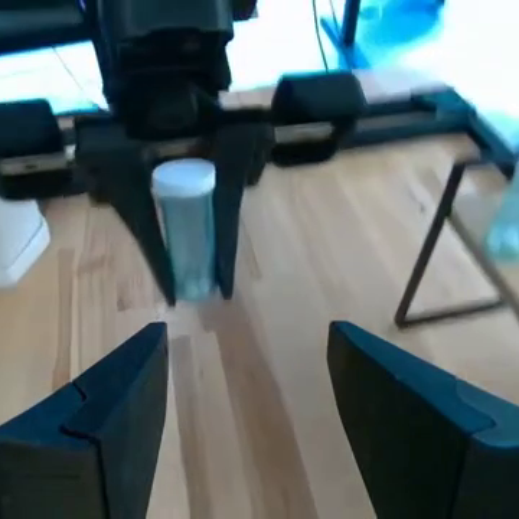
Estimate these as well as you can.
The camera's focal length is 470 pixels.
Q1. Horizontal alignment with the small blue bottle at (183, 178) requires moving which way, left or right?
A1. left

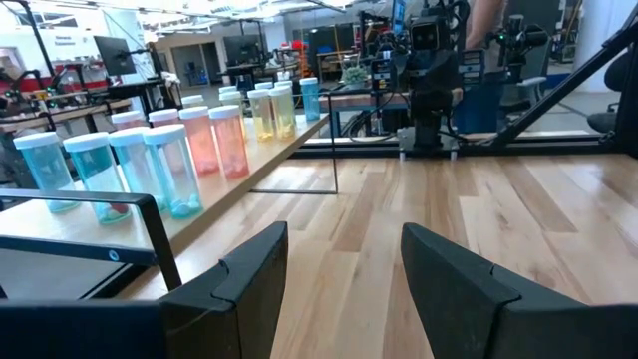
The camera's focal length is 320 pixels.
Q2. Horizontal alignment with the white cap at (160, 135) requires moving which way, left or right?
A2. left

